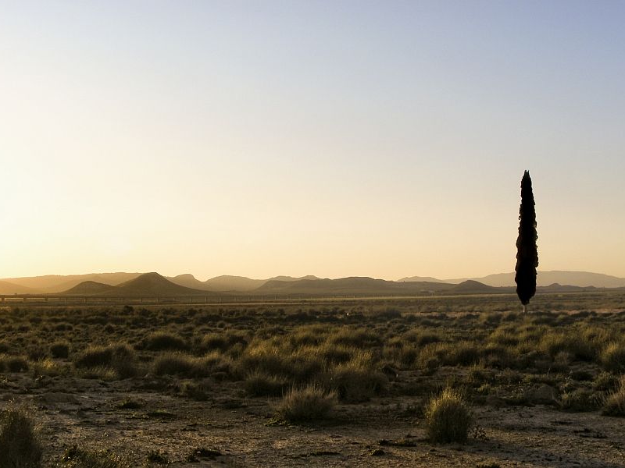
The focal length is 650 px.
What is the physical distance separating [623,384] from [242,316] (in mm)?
46219

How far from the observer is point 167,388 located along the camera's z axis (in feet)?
57.6

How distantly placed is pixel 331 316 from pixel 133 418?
4539 cm

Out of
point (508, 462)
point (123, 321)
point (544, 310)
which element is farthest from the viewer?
point (544, 310)

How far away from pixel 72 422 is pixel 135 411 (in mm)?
1776

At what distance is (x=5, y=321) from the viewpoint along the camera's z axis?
47.8 m

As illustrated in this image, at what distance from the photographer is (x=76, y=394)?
1626 centimetres

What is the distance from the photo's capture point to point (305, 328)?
3225 cm

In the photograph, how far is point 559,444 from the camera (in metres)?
10.9

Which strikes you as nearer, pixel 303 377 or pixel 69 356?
pixel 303 377

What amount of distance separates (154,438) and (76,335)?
27.7 metres

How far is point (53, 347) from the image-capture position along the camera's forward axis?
83.6 ft

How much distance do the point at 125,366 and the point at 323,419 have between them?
8882 millimetres

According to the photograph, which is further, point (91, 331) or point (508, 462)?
point (91, 331)

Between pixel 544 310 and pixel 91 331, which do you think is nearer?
pixel 91 331

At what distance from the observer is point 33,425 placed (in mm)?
9242

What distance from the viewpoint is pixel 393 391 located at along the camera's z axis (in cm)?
1659

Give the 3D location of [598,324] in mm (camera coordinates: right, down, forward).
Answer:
(17237, 5484, 38740)

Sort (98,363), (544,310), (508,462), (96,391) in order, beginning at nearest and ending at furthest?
1. (508,462)
2. (96,391)
3. (98,363)
4. (544,310)

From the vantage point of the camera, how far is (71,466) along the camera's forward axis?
7.91 metres

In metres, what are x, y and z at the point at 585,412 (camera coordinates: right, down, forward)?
(5.82, 3.80, 13.71)

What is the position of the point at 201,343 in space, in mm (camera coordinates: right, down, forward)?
(-4757, 4695, 27672)

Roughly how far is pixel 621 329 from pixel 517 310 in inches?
1262
